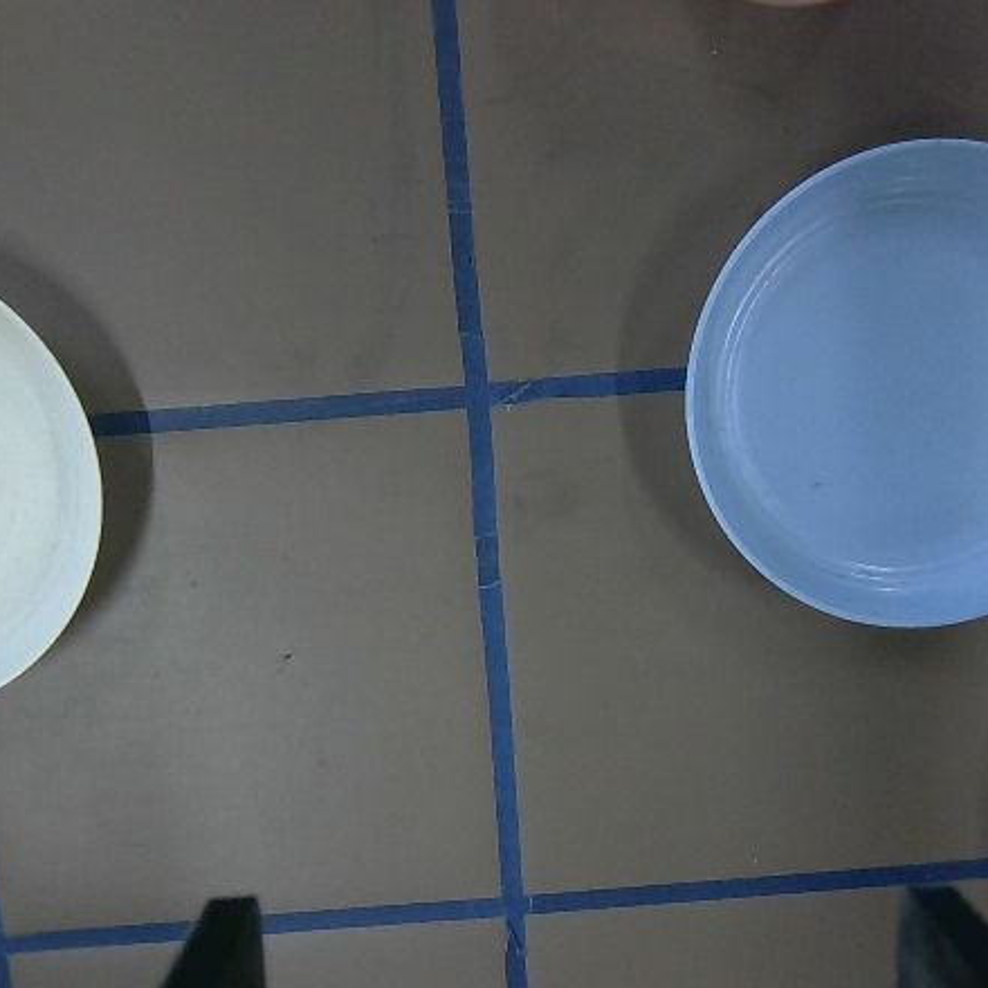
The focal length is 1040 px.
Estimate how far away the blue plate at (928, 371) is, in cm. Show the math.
Physical span ~ 20.2 cm
Edge pixels: (926, 142), (926, 625)
Span in pixels = 625 - 142 = 483 px
Depth = focal length * physical span / span in pixels = 1040 * 20.2 / 483 = 43.5 cm
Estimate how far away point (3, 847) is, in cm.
48.5
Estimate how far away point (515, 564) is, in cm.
46.7
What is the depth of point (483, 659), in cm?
47.4
